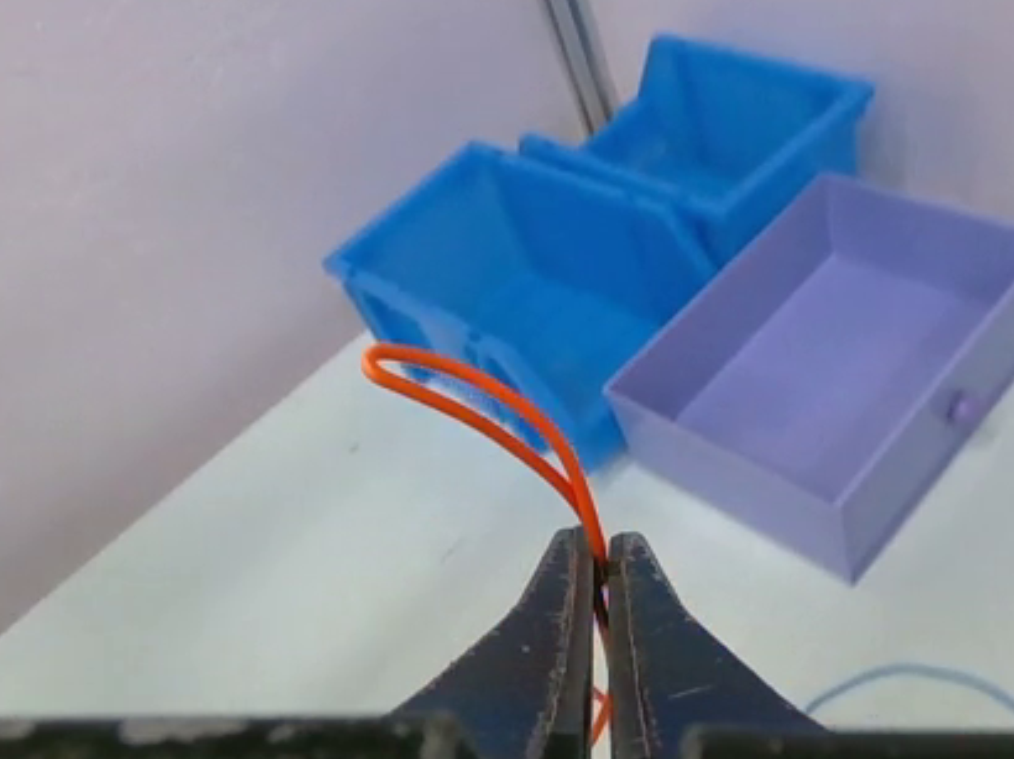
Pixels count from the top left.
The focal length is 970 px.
Q1. Cropping away the half of the image without the part of the blue bin near 728,129, which half would be kept, left or right?
Options: right | left
A1. right

Q2. Hit the purple box near 832,369 sideways toward the nearest side edge of the frame. Which way is that, left or right?
Options: right | left
A2. right

